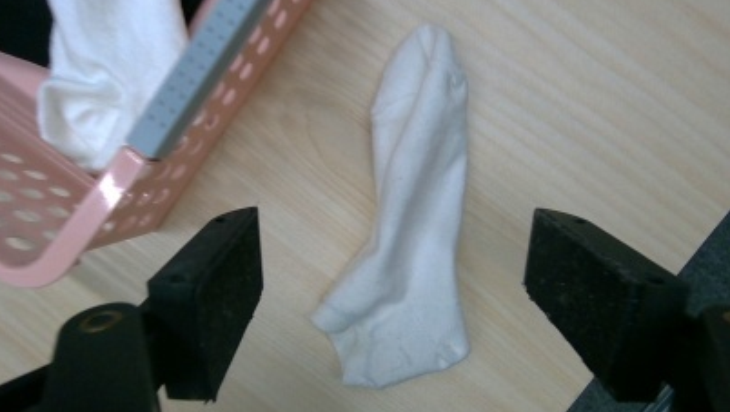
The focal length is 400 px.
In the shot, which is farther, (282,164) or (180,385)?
(282,164)

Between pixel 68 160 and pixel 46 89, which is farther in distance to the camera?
pixel 68 160

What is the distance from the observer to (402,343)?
0.216 metres

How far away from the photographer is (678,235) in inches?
8.32

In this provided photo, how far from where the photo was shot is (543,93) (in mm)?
210

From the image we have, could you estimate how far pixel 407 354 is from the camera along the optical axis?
21.6 centimetres

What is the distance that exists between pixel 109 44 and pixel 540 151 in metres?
0.221

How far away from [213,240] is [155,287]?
18 millimetres

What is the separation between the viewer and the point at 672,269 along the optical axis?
213 millimetres

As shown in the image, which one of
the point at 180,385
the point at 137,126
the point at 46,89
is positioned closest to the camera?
the point at 180,385

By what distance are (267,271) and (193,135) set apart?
0.271 ft

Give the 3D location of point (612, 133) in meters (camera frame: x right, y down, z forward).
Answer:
(0.131, -0.039, 0.210)

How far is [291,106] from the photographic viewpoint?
213 mm

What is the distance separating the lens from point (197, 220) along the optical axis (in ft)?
0.716

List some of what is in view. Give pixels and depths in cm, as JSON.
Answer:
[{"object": "sock", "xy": [413, 209], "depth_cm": 21.2}]

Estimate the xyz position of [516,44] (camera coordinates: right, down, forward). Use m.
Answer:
(0.080, -0.085, 0.209)

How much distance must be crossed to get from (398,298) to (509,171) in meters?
0.091

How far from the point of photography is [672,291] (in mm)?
64
